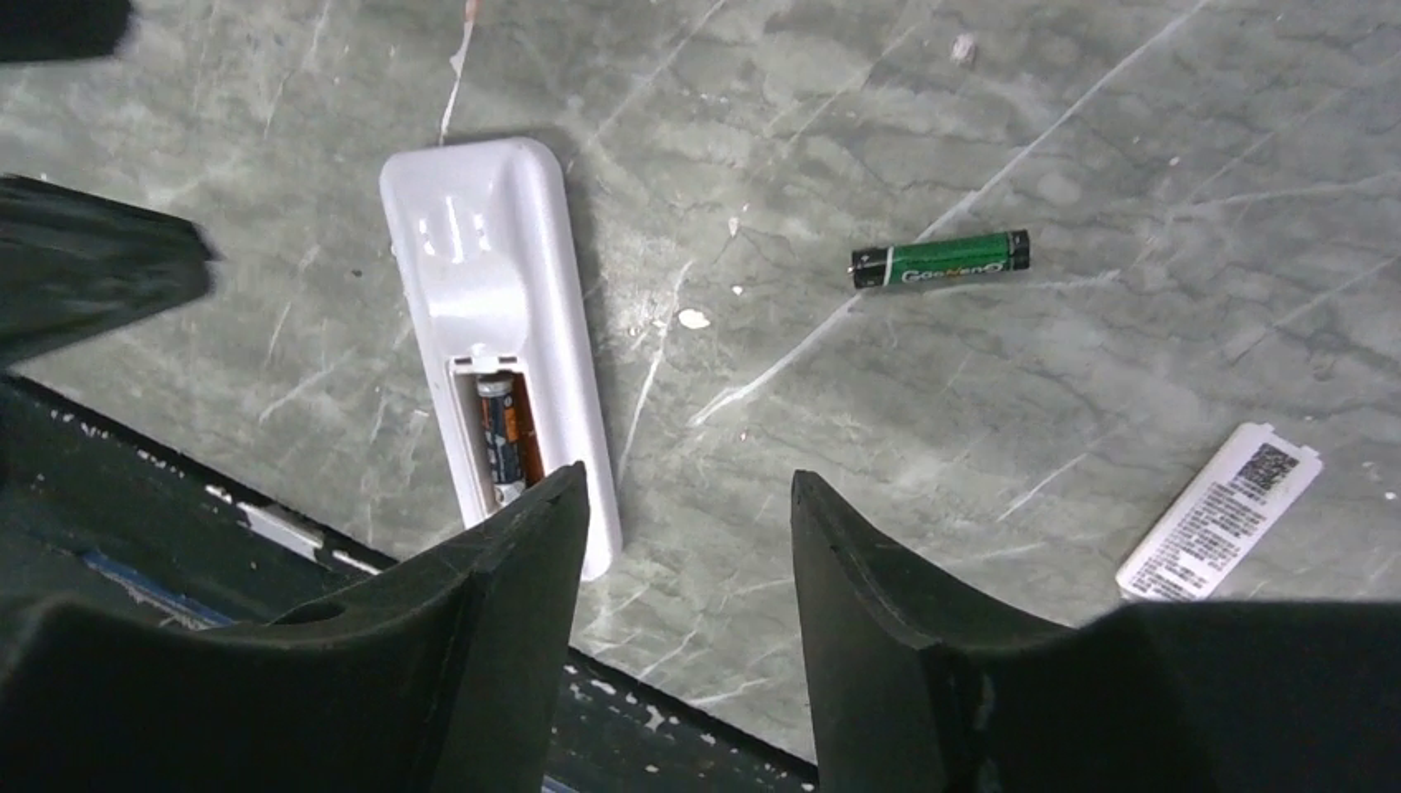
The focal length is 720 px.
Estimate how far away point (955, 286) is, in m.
0.186
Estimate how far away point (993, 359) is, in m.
0.191
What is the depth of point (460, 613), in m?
0.077
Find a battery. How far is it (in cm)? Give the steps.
Location: (917, 263)
Edges: (849, 270), (1028, 249)
Apparent size = √((1028 − 849)² + (270 − 249)²) = 180 px
Actual size ≈ 4.2 cm
Depth = focal length × actual size ÷ apparent size = 720 × 4.2 ÷ 180 = 16.8 cm
